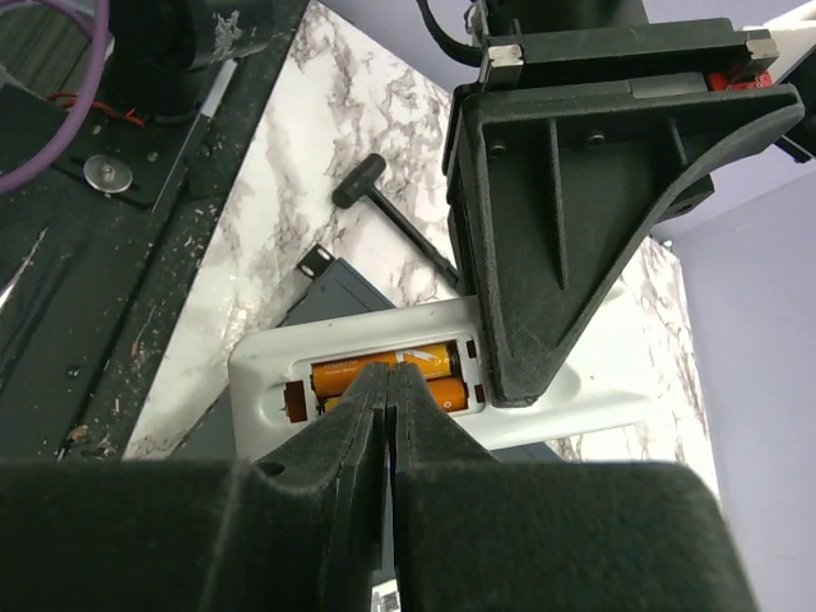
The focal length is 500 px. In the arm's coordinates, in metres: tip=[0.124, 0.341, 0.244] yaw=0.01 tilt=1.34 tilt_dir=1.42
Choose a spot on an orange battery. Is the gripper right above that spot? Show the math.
Orange battery: at (449, 392)
Going straight down, the gripper lands at: (214, 454)
Gap right in the picture ≈ 0.015 m
Gap up in the picture ≈ -0.005 m (as if seen from straight overhead; perspective puts the point's pixel above the landing spot)
Picture right, in the arm's axes = (cos(yaw), sin(yaw)) = (cos(0.01), sin(0.01)) = (1.000, 0.010)
Picture up, in the arm's axes = (-sin(yaw), cos(yaw)) = (-0.010, 1.000)
Move = gap right × picture right + gap up × picture up = 0.015 × (1.000, 0.010) + (-0.005) × (-0.010, 1.000) = (0.015, -0.005) m
Goal = tip + move = (0.124, 0.341) + (0.015, -0.005) = (0.139, 0.336) m
Length of the move = √(0.015² + (-0.005)²) = 0.016 m
Lined up (within 0.02 m)? 0.016 < 0.02, so yes
